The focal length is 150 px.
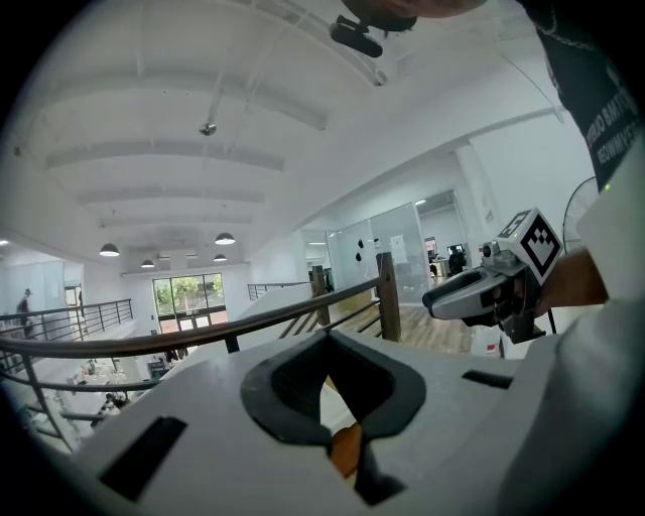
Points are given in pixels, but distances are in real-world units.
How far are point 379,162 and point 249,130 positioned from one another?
7.986ft

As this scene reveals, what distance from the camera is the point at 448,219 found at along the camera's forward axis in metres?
5.393

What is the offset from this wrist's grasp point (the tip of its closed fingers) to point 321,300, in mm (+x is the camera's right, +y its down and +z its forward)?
(-22, 252, 920)

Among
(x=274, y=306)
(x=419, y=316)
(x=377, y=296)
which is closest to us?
(x=377, y=296)

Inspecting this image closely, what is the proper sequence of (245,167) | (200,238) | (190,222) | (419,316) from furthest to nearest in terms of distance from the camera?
(200,238) → (190,222) → (245,167) → (419,316)

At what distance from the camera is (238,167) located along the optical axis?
10.015 feet

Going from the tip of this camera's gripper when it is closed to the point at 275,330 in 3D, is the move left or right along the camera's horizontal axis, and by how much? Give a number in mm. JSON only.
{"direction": "left", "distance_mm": 739}

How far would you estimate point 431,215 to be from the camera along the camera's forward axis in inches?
233.80

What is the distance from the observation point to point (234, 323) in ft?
2.193

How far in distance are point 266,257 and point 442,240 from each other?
7348mm

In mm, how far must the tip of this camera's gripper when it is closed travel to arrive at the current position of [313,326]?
2777

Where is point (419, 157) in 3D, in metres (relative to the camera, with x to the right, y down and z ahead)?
(1.070, -1.111, 1.359)

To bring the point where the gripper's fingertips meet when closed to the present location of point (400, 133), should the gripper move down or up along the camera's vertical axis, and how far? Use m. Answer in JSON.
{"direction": "up", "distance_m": 1.529}

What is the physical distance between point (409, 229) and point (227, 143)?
4428 millimetres

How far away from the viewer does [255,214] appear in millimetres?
5220

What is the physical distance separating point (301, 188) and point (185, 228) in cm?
521.5

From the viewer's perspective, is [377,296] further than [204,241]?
No

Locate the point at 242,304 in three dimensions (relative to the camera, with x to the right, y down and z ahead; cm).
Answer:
(-388.5, 229.1, 657.5)

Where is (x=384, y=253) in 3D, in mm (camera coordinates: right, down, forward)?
(761, -43, 1839)

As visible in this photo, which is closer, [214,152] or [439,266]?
[214,152]

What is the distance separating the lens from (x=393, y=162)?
155.4 centimetres

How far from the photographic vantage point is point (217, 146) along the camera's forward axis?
2287 millimetres

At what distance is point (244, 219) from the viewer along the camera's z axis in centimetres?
543.7

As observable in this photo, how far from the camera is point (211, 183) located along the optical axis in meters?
3.301

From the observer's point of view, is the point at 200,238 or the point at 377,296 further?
the point at 200,238

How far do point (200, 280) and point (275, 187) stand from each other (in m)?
5.658

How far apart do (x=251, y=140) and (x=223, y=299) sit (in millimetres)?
6842
